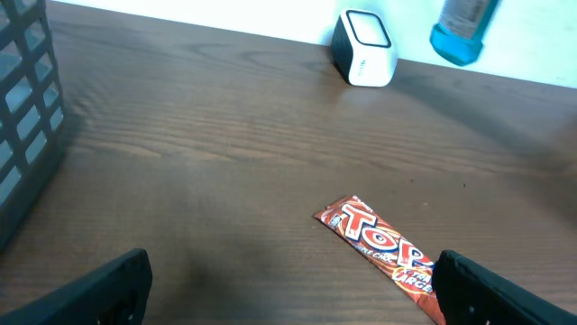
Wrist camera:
What's the distance from my viewpoint to point <449, 49>? A rough figure will do. Reply in plain English. -> That's 38 centimeters.
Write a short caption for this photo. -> A robot gripper reaches over a wooden table towards a brightly coloured packet.
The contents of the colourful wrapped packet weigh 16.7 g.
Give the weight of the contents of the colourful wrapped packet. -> The contents of the packet weigh 16.7 g.
distance from the brown table seen at <226, 153> to the white scanner seen at <365, 47>? A rough figure will do. Reply in plain English. -> I get 29 centimeters.
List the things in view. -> Table, colourful packet, grey basket, white device, blue-capped item, gripper fingers
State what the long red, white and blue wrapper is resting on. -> The wrapper is resting on a brown wood-grain table.
farther from camera: the brown table seen at <226, 153> or point <65, 197>? Reply in plain English. -> The brown table seen at <226, 153> is further.
